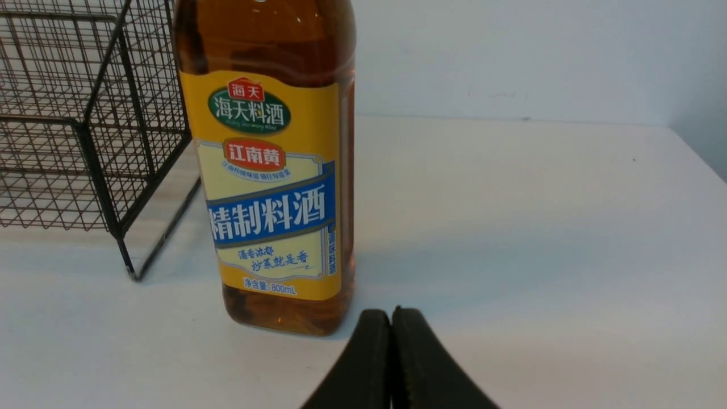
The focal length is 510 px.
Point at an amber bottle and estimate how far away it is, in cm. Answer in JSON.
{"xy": [263, 49], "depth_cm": 21.4}
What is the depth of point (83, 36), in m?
0.54
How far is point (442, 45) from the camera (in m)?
0.55
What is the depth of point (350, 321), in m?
0.34
